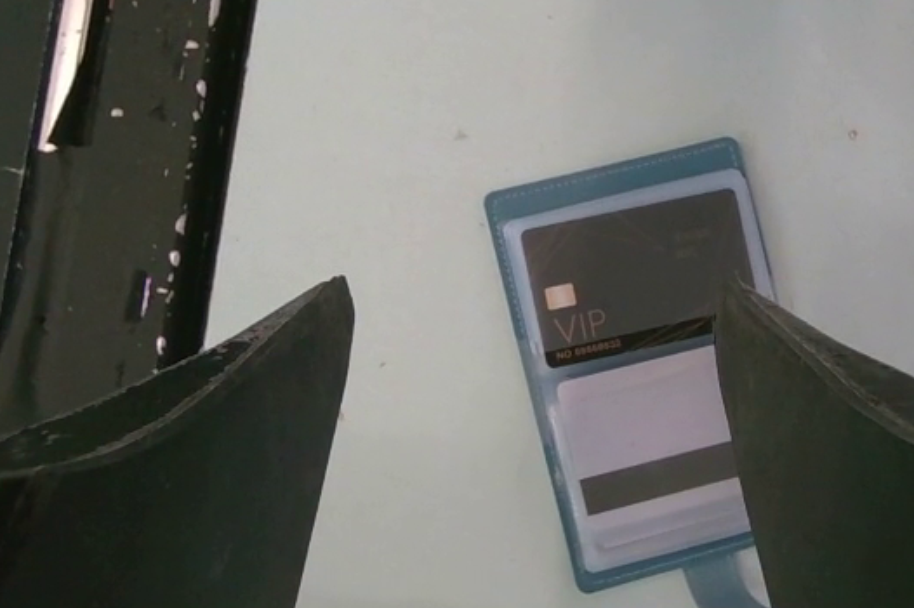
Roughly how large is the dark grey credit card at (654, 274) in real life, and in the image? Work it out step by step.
Actual size ~ 8.5 cm
Endpoints: (534, 300), (748, 254)
Size in the image = sqrt((748 - 534)**2 + (300 - 254)**2) = 219 px
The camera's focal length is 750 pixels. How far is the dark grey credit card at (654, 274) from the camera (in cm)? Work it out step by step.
Distance = focal length * actual size / size in the image = 750 * 8.5 / 219 = 29.1 cm
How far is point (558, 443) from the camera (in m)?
0.276
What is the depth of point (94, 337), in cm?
28.2
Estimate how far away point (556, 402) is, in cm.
28.1
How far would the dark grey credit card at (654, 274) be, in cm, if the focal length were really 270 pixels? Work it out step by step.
Distance = focal length * actual size / size in the image = 270 * 8.5 / 219 = 10.5 cm
